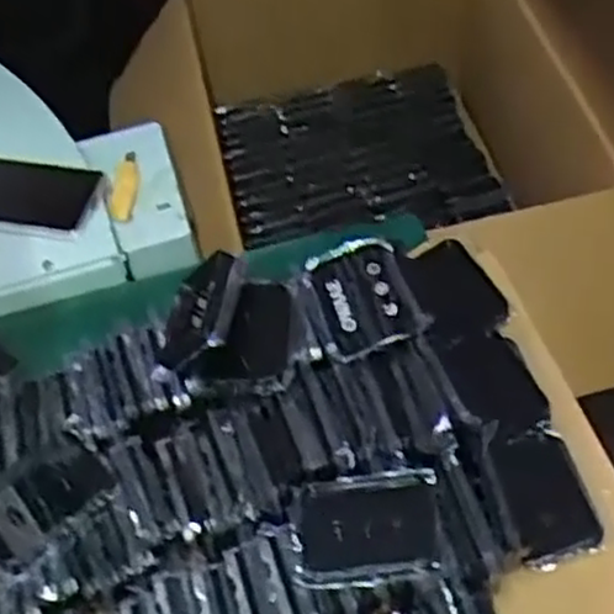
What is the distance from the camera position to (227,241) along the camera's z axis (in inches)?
37.05

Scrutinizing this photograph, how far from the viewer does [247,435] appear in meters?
0.608

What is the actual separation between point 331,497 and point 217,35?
890 mm

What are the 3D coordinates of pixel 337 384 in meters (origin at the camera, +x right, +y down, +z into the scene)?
(0.021, 0.054, 0.619)

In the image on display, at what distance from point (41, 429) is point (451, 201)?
70.1 centimetres

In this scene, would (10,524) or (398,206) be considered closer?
(10,524)

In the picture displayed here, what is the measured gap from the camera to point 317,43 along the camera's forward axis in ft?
4.148

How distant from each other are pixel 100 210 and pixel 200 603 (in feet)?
1.246

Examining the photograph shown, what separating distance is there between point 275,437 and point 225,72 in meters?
0.885

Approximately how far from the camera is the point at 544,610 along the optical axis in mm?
564

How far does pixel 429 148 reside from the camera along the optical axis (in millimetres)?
1211

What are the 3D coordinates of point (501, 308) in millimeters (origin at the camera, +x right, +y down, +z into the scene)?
(150, 1, 677)

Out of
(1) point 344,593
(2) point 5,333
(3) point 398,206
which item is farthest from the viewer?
(3) point 398,206

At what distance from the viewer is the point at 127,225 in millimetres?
803

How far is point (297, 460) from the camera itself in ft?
1.952

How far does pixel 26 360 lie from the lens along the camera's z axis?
0.732m

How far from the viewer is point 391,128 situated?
4.068 ft

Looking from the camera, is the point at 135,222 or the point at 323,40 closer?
the point at 135,222

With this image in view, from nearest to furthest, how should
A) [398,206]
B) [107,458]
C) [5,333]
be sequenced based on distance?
1. [107,458]
2. [5,333]
3. [398,206]

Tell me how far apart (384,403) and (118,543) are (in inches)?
7.62

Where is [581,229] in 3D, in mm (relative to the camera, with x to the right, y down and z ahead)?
(277, -78, 877)

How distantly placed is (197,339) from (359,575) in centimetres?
18.8

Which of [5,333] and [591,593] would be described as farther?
[5,333]
